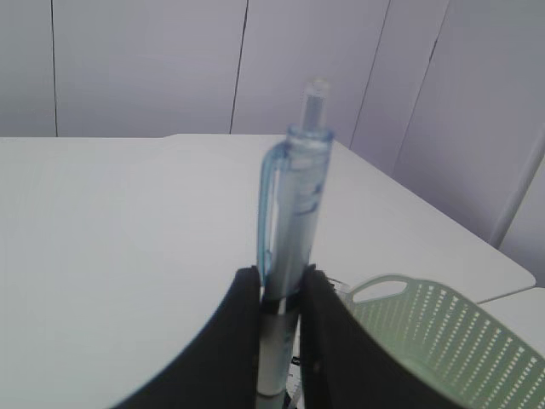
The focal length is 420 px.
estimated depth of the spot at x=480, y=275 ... 62.0 centimeters
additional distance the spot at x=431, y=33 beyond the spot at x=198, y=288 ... 45.7 centimeters
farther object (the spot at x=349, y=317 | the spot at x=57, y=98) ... The spot at x=57, y=98
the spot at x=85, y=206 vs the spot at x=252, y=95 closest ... The spot at x=85, y=206
